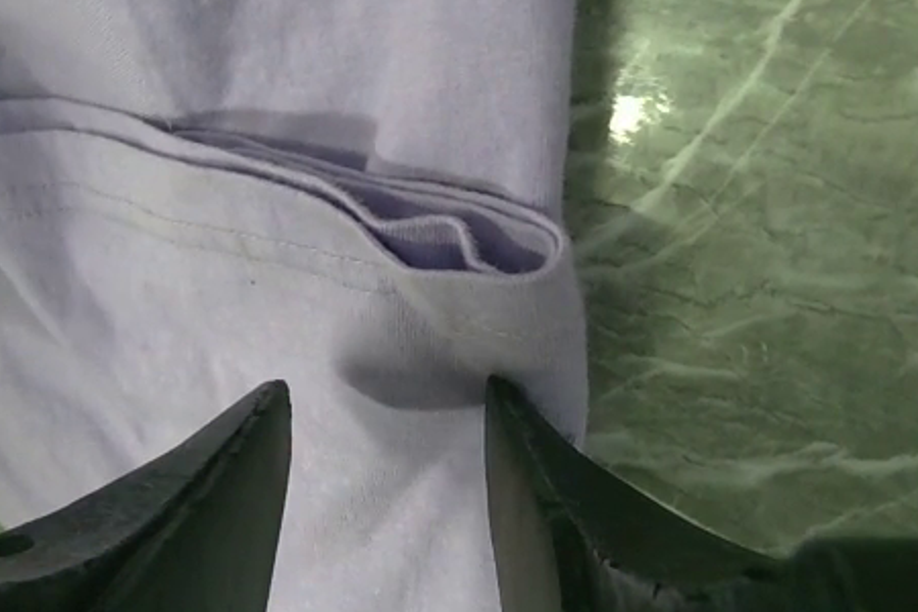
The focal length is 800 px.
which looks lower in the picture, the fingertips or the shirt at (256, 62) The fingertips.
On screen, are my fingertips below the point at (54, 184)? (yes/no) Yes.
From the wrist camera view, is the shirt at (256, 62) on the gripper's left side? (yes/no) Yes.
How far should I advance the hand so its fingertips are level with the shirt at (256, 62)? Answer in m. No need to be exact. Approximately 0.04 m.
